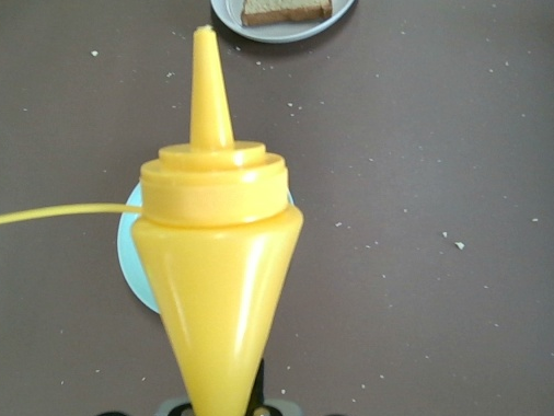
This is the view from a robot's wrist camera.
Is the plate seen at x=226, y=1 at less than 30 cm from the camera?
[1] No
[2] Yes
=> [1] No
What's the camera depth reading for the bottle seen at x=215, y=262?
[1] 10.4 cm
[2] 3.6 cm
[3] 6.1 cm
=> [1] 10.4 cm
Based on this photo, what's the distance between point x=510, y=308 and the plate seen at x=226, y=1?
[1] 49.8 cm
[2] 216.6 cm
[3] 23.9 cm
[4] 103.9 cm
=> [1] 49.8 cm
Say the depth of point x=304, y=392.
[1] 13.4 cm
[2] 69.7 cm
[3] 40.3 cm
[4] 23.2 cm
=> [3] 40.3 cm
